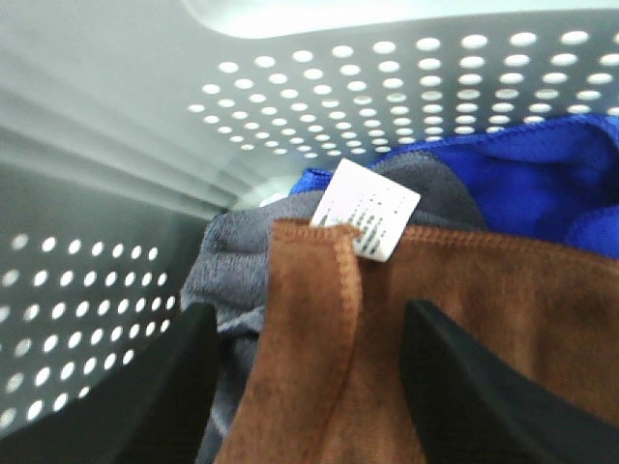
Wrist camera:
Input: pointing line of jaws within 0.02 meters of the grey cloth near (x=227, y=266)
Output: Nope
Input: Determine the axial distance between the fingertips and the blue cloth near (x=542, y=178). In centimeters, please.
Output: Approximately 5.0 centimeters
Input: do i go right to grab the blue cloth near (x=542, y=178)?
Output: Yep
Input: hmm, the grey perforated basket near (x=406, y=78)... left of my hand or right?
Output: Right
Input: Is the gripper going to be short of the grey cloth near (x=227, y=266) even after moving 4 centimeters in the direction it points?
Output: Yep
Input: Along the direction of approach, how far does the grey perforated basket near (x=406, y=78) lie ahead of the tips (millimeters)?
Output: Approximately 34 millimeters
